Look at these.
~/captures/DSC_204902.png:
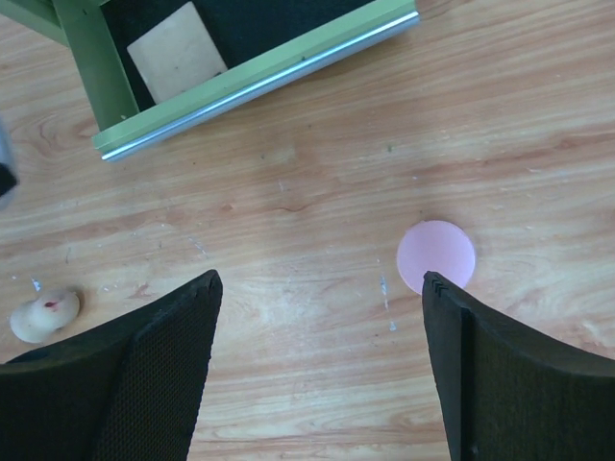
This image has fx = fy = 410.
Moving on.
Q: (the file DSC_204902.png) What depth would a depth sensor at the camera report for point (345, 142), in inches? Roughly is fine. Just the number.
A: 13
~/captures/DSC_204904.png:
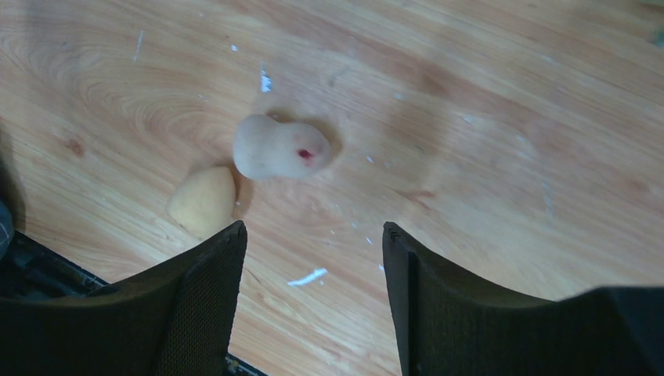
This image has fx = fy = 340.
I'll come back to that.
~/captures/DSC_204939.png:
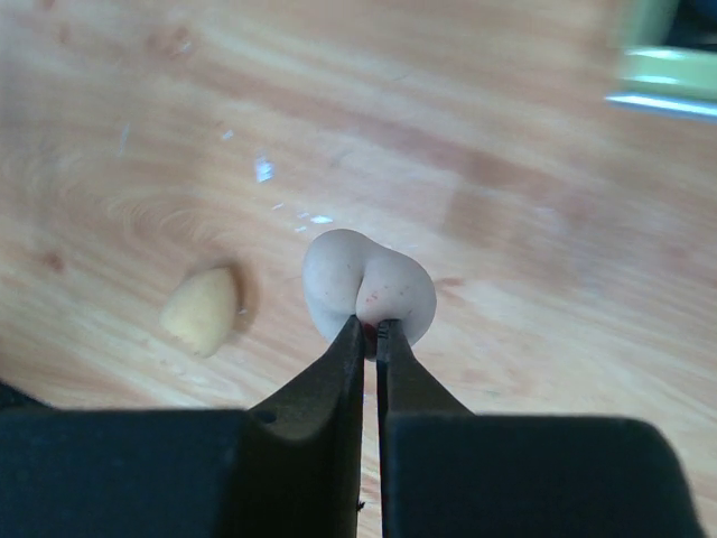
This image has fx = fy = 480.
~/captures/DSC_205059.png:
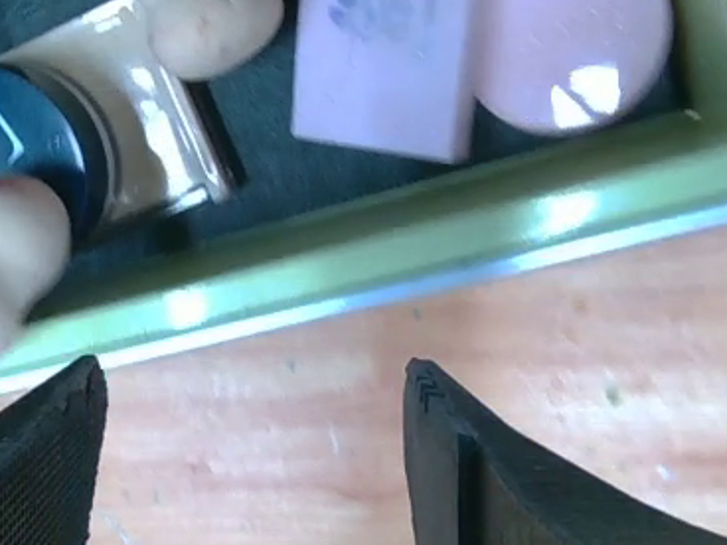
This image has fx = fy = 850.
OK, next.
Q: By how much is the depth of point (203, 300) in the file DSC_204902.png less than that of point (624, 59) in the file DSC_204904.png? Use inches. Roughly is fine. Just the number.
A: 1
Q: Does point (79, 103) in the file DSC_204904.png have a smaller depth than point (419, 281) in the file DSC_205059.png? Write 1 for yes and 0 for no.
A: 0
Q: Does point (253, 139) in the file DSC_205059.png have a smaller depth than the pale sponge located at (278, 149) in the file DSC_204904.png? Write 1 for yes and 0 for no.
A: 0
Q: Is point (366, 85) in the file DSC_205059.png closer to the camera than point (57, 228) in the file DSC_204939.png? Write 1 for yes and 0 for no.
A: 1
